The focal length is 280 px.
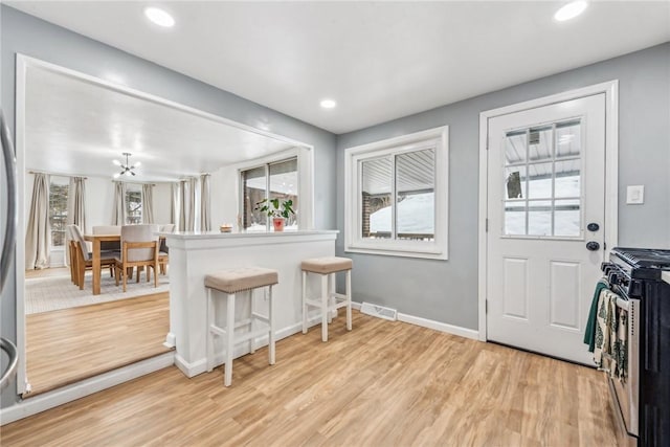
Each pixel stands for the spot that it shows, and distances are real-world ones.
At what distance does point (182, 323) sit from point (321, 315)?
1270 millimetres

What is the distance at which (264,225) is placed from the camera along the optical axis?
16.8 ft

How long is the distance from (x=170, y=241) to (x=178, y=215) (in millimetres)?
6407

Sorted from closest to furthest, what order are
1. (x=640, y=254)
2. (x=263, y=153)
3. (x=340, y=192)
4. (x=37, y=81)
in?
(x=640, y=254)
(x=37, y=81)
(x=340, y=192)
(x=263, y=153)

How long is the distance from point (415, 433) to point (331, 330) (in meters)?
1.47

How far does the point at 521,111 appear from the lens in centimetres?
244

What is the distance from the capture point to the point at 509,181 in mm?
2512

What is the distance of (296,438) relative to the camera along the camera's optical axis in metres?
1.48

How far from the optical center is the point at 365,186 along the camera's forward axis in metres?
3.67

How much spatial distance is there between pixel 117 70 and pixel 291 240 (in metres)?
1.84

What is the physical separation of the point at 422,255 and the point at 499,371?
122cm

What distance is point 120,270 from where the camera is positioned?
4.36 m

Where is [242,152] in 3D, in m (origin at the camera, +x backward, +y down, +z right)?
(-4.69, -1.18, -1.54)

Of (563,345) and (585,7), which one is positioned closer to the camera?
(585,7)

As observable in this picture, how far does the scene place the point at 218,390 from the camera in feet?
6.15

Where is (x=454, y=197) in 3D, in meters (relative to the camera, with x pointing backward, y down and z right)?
(-2.82, -0.26, 1.19)

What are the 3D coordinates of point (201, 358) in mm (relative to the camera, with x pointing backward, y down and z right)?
(-2104, 1003, -992)

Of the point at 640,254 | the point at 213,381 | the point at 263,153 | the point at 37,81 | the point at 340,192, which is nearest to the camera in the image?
the point at 640,254

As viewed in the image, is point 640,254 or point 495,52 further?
point 495,52

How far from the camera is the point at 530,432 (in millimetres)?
1523

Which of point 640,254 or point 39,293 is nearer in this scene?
point 640,254

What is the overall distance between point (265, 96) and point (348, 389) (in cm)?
256

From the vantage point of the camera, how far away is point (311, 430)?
153cm
